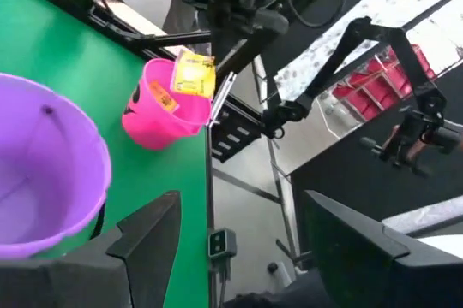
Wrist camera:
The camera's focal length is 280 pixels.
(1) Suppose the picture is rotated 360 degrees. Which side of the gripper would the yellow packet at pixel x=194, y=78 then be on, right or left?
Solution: left
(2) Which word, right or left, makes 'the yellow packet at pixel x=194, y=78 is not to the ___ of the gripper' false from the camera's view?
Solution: left
